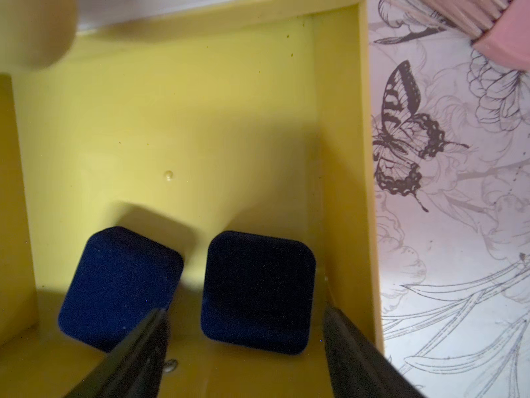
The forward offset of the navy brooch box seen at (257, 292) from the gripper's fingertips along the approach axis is 25 mm.
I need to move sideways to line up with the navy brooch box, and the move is 6 mm right.
